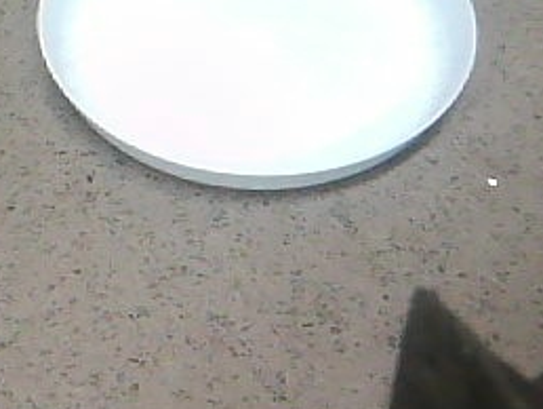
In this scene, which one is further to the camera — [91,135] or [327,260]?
[91,135]

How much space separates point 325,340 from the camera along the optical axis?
1.163 feet

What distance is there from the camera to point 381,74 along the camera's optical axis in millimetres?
431

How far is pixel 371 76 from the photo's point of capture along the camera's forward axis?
0.430 metres

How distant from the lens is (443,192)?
1.305ft

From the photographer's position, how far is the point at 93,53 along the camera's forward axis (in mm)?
428

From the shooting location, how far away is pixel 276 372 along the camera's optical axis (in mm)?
346

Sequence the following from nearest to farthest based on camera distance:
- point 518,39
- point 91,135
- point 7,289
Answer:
point 7,289, point 91,135, point 518,39

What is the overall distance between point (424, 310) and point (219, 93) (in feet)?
1.027

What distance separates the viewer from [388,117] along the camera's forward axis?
0.416 metres

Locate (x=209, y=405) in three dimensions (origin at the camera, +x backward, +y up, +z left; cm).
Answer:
(-33.7, -6.5, 2.0)

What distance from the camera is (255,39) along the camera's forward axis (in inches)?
17.40

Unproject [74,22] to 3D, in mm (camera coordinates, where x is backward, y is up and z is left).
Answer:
(-435, 78, 84)

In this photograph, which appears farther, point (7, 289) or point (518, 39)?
point (518, 39)

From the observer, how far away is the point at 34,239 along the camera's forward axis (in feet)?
1.225

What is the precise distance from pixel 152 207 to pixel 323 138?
0.073 m

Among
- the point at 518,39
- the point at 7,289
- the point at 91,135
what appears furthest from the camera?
the point at 518,39

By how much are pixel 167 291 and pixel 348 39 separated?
0.484 ft

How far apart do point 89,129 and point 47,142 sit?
1.8 centimetres

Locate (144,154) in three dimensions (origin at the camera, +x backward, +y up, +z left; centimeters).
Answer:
(-38.1, 1.8, 4.7)

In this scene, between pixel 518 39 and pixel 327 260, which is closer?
pixel 327 260

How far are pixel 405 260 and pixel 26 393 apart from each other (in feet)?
0.461

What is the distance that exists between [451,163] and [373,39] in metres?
0.071
